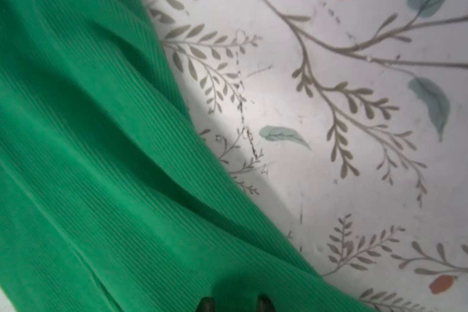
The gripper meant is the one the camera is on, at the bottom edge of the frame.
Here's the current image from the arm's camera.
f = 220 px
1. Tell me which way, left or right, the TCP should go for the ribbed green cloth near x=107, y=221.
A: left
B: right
A
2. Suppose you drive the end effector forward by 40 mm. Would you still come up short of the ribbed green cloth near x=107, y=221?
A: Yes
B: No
B
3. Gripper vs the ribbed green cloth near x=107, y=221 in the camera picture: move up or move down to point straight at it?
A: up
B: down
A
